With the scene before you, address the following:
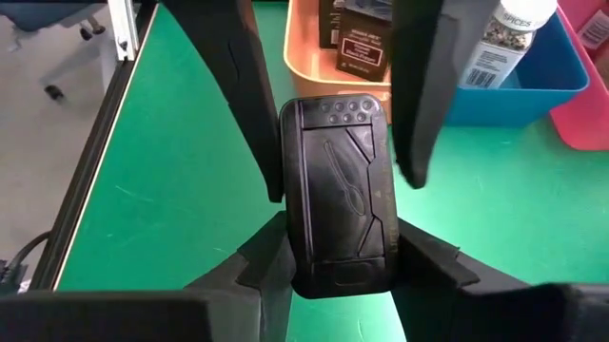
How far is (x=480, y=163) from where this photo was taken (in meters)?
0.315

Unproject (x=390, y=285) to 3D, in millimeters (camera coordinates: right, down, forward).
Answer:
(23, 31, 86)

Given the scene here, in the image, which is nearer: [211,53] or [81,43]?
[211,53]

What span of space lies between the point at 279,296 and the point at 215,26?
68 mm

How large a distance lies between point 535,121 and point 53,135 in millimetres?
1741

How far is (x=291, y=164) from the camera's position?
90 mm

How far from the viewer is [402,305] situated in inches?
3.32

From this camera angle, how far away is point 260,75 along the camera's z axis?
3.25 inches

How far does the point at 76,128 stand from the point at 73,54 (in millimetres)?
487

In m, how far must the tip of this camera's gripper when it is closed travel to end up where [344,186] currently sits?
0.025

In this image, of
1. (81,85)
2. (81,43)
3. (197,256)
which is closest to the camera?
(197,256)

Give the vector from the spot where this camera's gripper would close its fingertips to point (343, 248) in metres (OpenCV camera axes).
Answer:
(0.000, 0.003, -0.023)

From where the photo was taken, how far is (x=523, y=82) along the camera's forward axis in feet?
1.133

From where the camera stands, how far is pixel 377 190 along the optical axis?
0.088 m

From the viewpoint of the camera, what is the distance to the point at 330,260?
0.282 ft

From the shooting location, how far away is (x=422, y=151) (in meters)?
0.097

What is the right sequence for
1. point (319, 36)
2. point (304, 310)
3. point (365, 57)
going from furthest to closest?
point (319, 36), point (365, 57), point (304, 310)

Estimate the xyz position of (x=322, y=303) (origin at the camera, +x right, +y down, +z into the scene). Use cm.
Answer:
(1.2, 10.9, 25.8)

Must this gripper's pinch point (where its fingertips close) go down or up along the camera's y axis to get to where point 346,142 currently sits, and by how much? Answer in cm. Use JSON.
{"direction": "up", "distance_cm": 2.7}

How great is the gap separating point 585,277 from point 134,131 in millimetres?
458

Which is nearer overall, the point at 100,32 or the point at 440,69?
the point at 440,69

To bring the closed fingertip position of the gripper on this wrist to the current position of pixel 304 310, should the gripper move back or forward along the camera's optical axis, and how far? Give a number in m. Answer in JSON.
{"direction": "forward", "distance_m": 0.147}

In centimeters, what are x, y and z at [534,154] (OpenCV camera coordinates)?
(23.7, -2.0, 32.0)

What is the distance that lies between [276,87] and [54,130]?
4.976 ft

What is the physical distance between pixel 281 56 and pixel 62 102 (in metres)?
1.572

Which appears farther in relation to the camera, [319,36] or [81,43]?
[81,43]

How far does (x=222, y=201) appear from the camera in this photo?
30.0cm
